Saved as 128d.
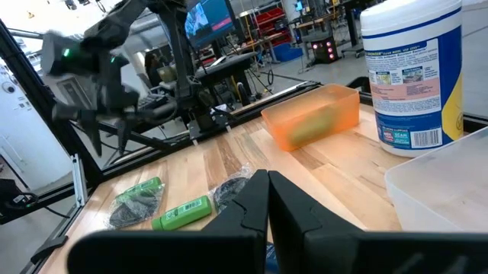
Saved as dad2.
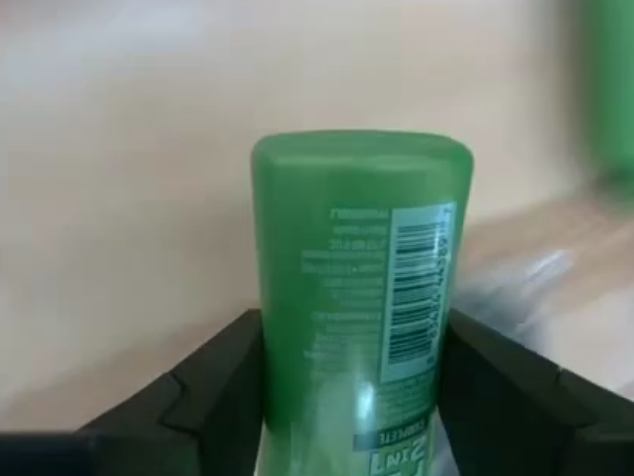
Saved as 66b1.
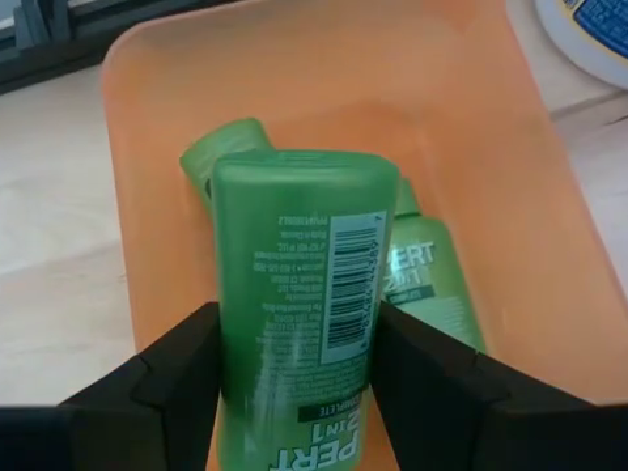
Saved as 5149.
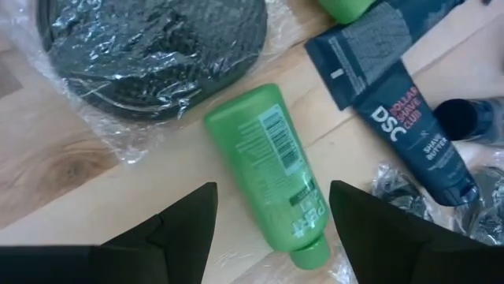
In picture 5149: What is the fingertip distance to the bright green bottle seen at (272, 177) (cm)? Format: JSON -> {"estimate_cm": 0.6}
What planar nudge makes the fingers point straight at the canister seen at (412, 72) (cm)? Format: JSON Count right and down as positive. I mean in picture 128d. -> {"right_cm": 19.6, "down_cm": -2.5}
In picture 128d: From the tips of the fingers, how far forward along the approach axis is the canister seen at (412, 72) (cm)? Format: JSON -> {"estimate_cm": 21.6}
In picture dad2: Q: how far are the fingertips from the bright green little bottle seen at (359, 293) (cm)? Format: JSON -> {"estimate_cm": 3.2}
